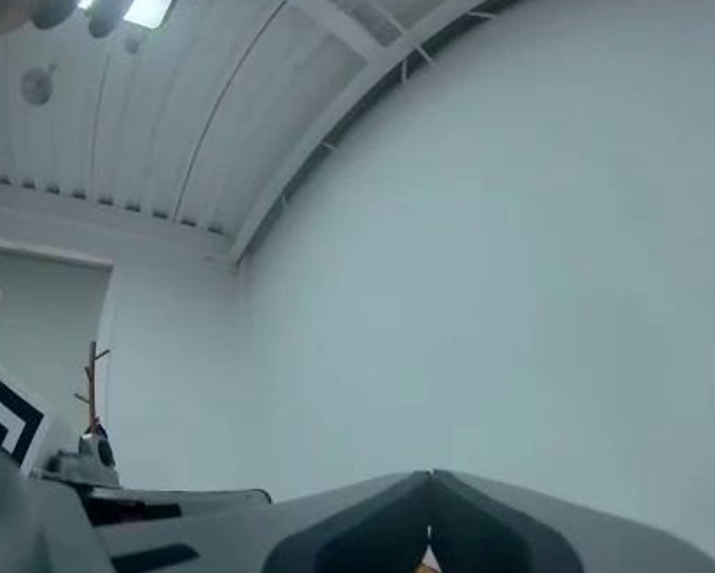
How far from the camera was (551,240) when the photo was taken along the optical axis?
1.819 feet

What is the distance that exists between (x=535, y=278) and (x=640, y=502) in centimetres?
57.2

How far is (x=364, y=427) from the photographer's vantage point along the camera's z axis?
0.850 metres

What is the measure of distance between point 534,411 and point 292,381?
1128 mm

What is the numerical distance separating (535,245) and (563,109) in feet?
1.641

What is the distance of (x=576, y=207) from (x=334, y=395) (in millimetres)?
1037

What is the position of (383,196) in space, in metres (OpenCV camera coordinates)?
(0.101, -0.384, 1.137)

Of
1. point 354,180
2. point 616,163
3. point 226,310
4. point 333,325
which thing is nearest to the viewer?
point 616,163

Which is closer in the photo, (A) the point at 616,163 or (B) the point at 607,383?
(B) the point at 607,383

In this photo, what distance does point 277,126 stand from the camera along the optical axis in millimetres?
1682

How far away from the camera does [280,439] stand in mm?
1294

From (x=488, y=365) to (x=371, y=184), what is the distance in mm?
975

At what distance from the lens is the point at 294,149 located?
1.656 m

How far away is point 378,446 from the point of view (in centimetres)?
77.5

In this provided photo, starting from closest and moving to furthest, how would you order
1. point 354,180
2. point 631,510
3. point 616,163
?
point 631,510 → point 616,163 → point 354,180

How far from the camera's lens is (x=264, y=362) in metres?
1.619

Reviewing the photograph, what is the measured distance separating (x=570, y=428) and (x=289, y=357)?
1.284 metres

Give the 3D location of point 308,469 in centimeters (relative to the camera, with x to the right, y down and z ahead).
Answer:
(-26.2, 80.2, 104.7)

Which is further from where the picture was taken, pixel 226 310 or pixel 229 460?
pixel 226 310

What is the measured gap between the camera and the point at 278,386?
1.407 meters

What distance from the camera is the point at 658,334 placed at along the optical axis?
1.018 feet

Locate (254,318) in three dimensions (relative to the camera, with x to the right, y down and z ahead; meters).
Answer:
(-0.735, 0.210, 1.903)

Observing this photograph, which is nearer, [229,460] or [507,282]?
[507,282]
